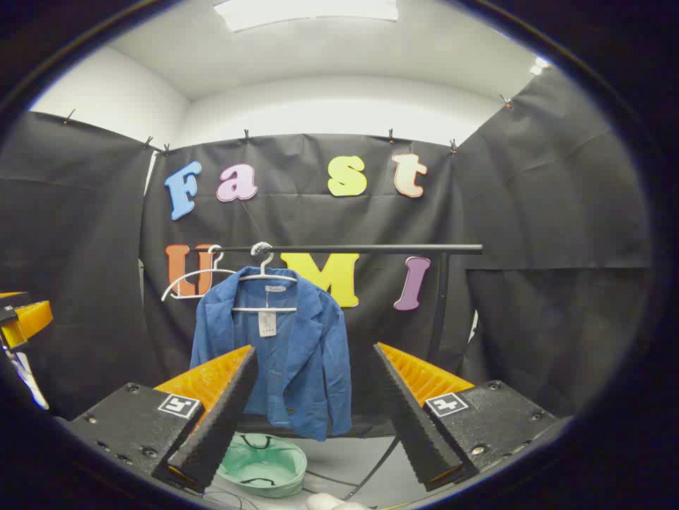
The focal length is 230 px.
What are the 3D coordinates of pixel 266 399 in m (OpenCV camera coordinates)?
(-0.215, 0.519, 0.553)

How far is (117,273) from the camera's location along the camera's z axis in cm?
74.4

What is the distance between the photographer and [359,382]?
103.6cm

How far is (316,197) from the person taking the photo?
1.08m

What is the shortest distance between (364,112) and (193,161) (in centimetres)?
127.6

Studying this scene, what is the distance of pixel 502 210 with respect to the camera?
2.774 ft

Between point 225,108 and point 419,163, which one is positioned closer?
point 419,163

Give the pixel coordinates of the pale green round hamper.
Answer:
[262, 464]

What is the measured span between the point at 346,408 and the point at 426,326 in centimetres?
67.4

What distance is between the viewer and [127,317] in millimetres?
748

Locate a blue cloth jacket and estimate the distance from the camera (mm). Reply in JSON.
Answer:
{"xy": [275, 347], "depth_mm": 586}

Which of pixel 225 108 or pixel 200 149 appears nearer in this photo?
pixel 200 149

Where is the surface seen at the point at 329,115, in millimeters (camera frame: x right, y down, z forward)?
(-34, -1188, 1406)

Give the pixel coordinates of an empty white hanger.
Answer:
[190, 280]

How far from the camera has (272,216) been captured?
102.3 centimetres

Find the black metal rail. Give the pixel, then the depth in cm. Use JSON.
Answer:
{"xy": [367, 248], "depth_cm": 43.3}

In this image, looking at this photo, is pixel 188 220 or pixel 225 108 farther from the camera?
pixel 225 108

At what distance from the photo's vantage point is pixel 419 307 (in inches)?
41.82

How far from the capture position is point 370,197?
1126 mm

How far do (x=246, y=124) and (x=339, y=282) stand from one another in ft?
4.83

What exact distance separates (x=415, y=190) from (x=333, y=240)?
1.785 feet
